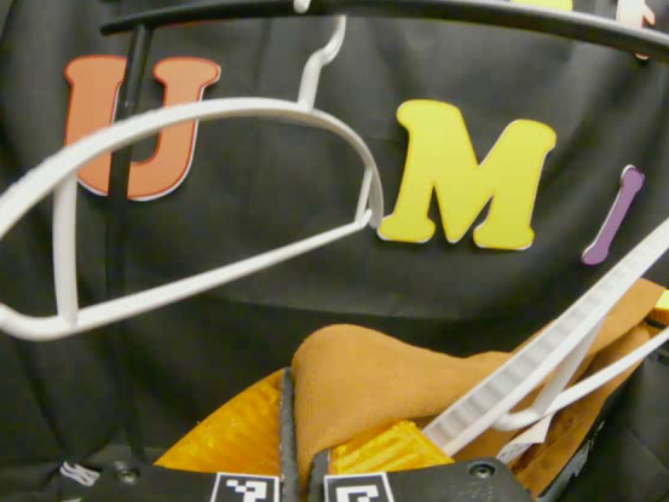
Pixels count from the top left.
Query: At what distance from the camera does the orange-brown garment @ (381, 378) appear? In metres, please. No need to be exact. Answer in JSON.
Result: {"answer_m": 0.12}
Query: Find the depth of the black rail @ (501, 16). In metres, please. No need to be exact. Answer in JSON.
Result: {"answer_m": 0.14}
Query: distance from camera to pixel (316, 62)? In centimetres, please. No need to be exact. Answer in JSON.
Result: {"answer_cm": 18}
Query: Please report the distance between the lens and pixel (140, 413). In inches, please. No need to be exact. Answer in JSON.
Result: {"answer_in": 29}
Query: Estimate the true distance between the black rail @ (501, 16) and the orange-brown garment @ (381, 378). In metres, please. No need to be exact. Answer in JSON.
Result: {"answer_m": 0.18}
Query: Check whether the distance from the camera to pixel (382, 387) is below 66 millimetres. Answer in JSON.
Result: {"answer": false}
